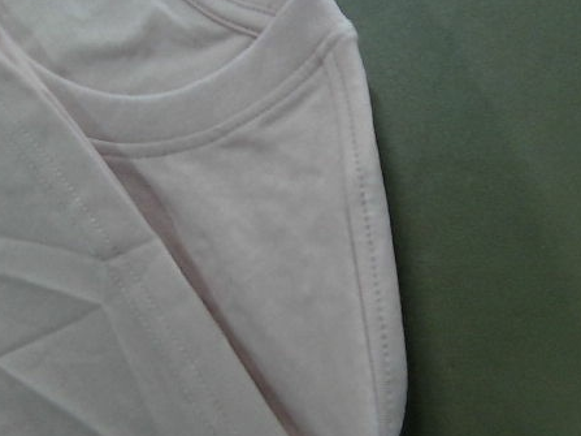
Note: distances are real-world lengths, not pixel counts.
* **Euclidean distance the spot at pixel (495, 130) to the spot at pixel (284, 172):** 6.7 centimetres
* **Euclidean distance the spot at pixel (138, 181) to the spot at pixel (250, 167):** 3.8 centimetres
* **Euclidean distance the spot at pixel (380, 25) to the spot at pixel (580, 151):** 7.3 centimetres
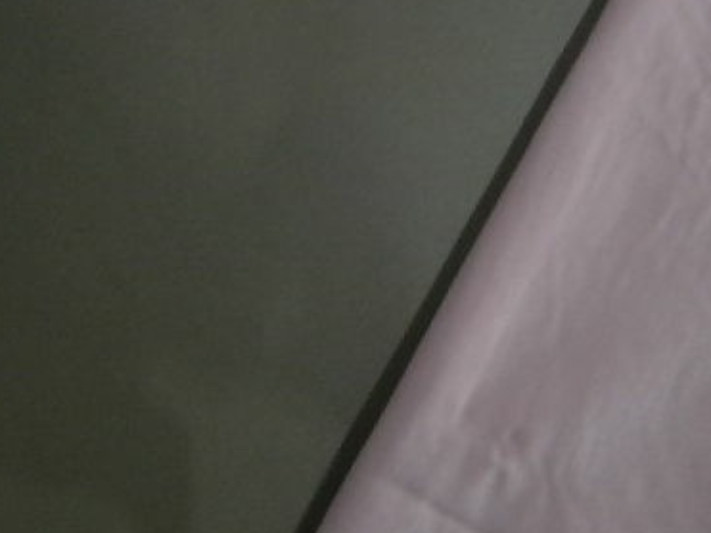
* **Euclidean distance the spot at pixel (646, 395) to the spot at pixel (449, 365):** 5.7 centimetres
* **Euclidean distance the spot at pixel (29, 424) to the spot at pixel (654, 18):** 18.8 centimetres
* **Euclidean distance the spot at pixel (416, 489) to the spot at pixel (135, 208):** 9.3 centimetres
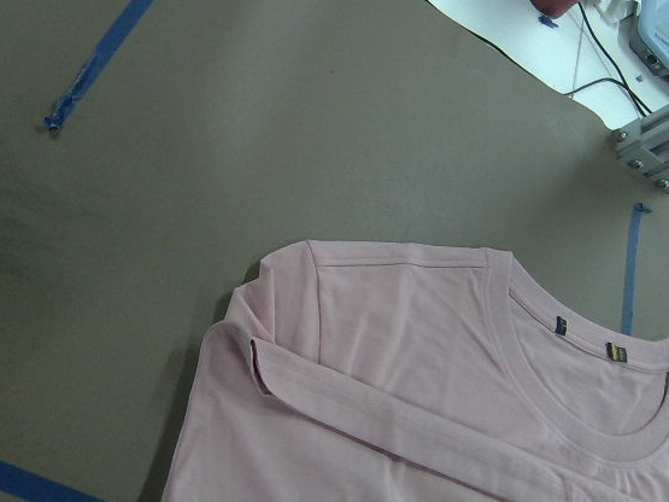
* **Euclidean distance the spot at pixel (359, 247) to the spot at pixel (347, 152):** 6.5 centimetres
* **Euclidean distance the spot at pixel (183, 97) to the spot at pixel (195, 462):** 19.7 centimetres
* **Euclidean distance the spot at pixel (206, 150) to the spot at pixel (602, 296):** 30.4 centimetres
